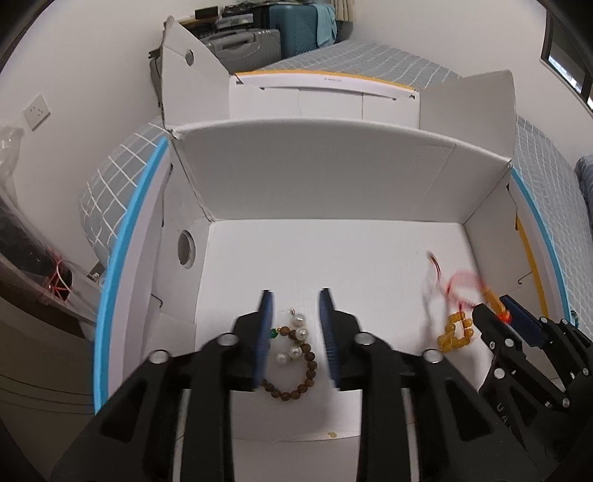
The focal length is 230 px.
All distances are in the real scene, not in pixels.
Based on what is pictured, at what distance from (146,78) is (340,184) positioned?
33.74 inches

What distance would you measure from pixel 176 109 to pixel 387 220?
9.63 inches

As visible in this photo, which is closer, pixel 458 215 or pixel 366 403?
pixel 366 403

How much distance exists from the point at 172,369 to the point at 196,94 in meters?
0.238

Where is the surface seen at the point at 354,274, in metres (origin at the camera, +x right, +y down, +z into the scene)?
(0.058, 0.031, 0.217)

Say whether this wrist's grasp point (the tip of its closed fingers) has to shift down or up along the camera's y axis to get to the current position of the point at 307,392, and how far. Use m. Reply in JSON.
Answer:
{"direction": "down", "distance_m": 0.091}

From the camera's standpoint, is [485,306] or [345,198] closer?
[485,306]

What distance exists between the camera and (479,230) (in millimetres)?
217

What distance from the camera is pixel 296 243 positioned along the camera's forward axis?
0.232m

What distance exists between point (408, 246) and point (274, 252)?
148 millimetres

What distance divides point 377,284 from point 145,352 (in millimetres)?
205

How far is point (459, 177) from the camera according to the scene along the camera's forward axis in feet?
0.596

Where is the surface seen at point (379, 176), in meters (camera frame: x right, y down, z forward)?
(0.076, -0.061, 0.190)

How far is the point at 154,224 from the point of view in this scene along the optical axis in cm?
13.0

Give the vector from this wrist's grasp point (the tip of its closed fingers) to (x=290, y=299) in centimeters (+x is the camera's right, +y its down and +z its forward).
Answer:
(-0.4, 1.6, 7.4)

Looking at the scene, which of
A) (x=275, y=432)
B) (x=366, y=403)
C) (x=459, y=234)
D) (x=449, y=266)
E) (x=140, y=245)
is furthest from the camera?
(x=459, y=234)

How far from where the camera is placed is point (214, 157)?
168mm

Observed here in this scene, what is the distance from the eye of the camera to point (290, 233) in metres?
0.238

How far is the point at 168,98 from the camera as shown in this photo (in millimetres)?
131

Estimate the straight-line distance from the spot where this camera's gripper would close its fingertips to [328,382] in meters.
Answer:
0.096

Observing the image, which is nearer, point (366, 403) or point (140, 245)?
point (366, 403)

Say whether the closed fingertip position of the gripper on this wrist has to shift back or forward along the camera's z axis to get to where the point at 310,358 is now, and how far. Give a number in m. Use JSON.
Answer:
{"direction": "forward", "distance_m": 0.043}

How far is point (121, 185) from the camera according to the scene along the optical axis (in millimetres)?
275

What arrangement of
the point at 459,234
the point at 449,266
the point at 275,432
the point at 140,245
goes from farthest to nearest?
the point at 459,234
the point at 449,266
the point at 275,432
the point at 140,245

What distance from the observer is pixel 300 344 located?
0.594 feet

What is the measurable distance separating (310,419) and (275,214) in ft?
0.664

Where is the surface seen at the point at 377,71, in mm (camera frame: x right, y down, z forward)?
(297, -623, 609)
